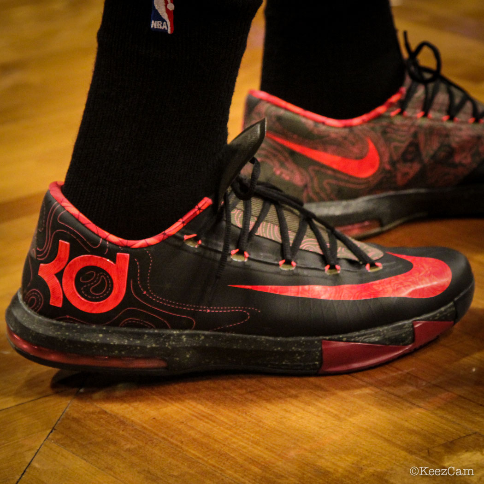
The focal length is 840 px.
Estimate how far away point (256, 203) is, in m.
0.629
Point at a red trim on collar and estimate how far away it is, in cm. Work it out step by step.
Position in the image: (117, 239)
Edge pixels: (50, 193), (194, 218)
Size in the image = √((194 - 50)² + (218 - 193)²) = 146 px
Actual size ≈ 9.9 cm
Distance from the camera = focal length × actual size / size in the image = 840 × 9.9 / 146 = 57.0 cm
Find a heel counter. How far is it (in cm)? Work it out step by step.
Position in the image: (30, 261)
Edge pixels: (29, 307), (48, 191)
Size in the image = √((48 - 29)² + (307 - 191)²) = 118 px
Actual size ≈ 8.1 cm
Distance from the camera = focal length × actual size / size in the image = 840 × 8.1 / 118 = 57.7 cm
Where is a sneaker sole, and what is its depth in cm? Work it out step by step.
Position in the image: (219, 347)
Edge pixels: (16, 347), (466, 309)
Size in the image = √((466 - 16)² + (347 - 309)²) = 452 px
Actual size ≈ 32.5 cm
Distance from the camera = focal length × actual size / size in the image = 840 × 32.5 / 452 = 60.4 cm
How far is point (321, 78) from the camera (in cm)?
77.5
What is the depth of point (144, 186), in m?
0.565
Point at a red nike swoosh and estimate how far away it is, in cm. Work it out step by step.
Position in the image: (386, 287)
Edge pixels: (233, 286), (450, 278)
Size in the image = √((450 - 233)² + (286 - 278)²) = 217 px
Actual size ≈ 16.4 cm
Distance from the camera = focal length × actual size / size in the image = 840 × 16.4 / 217 = 63.5 cm
